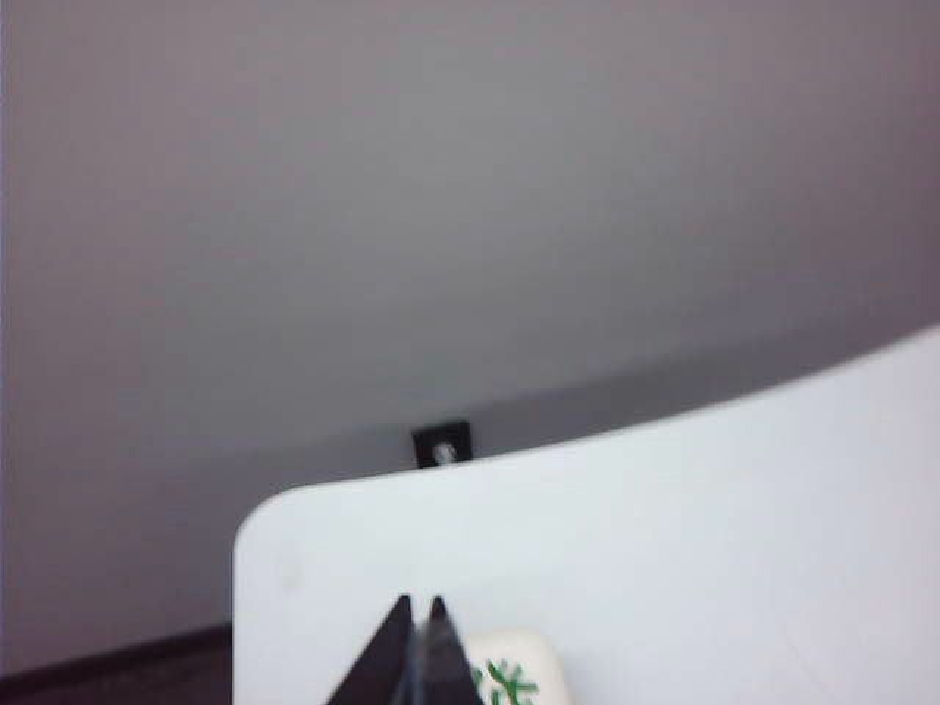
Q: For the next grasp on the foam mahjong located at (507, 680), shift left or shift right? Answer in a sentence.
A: Pretty sure it's right.
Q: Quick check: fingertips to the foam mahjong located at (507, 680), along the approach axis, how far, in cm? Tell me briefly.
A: 16.2cm.
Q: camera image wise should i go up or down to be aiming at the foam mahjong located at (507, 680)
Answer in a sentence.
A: Shift down, then it points at the foam mahjong located at (507, 680).
